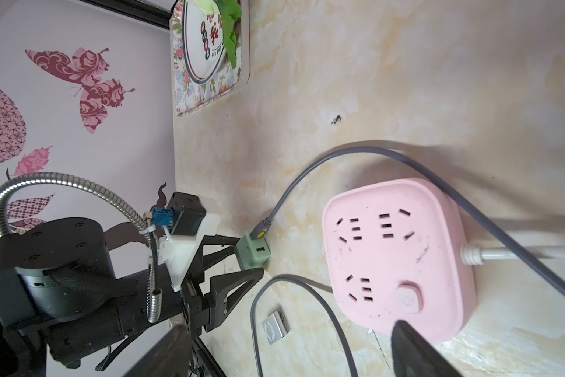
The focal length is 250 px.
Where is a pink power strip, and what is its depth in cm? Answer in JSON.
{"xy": [394, 230], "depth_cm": 16.3}
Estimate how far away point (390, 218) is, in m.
0.164
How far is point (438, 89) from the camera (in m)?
0.164
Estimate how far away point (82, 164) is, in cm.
58.2
